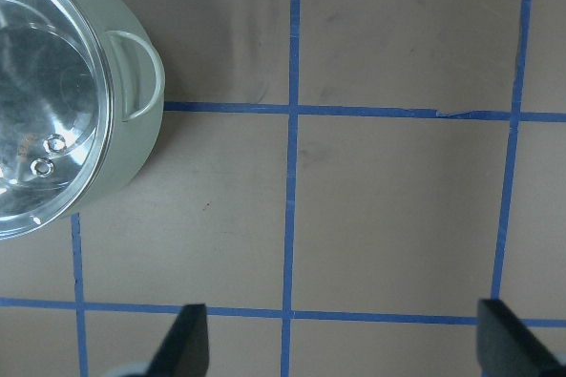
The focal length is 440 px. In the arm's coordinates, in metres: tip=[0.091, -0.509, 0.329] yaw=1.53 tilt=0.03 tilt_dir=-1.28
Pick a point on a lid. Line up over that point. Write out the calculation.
Lid: at (53, 100)
Spot straight below the gripper: (326, 170)
Error right in the picture ≈ -0.268 m
Error up in the picture ≈ 0.081 m
Picture right, in the arm's axes = (cos(yaw), sin(yaw)) = (cos(1.53), sin(1.53)) = (0.041, 0.999)
Picture up, in the arm's axes = (-sin(yaw), cos(yaw)) = (-0.999, 0.041)
Move = error right · picture right + error up · picture up = -0.268 · (0.041, 0.999) + 0.081 · (-0.999, 0.041) = (-0.092, -0.264) m
Target = tip + move = (0.091, -0.509) + (-0.092, -0.264) = (-0.001, -0.773) m
Distance to move = √((-0.092)² + (-0.264)²) = 0.280 m
Lined up before moving (within 0.02 m)? 0.280 ≥ 0.02, so no
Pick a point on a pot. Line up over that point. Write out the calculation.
Pot: at (81, 69)
Spot straight below the gripper: (326, 170)
Error right in the picture ≈ -0.238 m
Error up in the picture ≈ 0.110 m
Picture right, in the arm's axes = (cos(yaw), sin(yaw)) = (cos(1.53), sin(1.53)) = (0.041, 0.999)
Picture up, in the arm's axes = (-sin(yaw), cos(yaw)) = (-0.999, 0.041)
Move = error right · picture right + error up · picture up = -0.238 · (0.041, 0.999) + 0.110 · (-0.999, 0.041) = (-0.120, -0.233) m
Target = tip + move = (0.091, -0.509) + (-0.120, -0.233) = (-0.029, -0.742) m
Distance to move = √((-0.120)² + (-0.233)²) = 0.262 m
Lined up before moving (within 0.02 m)? 0.262 ≥ 0.02, so no
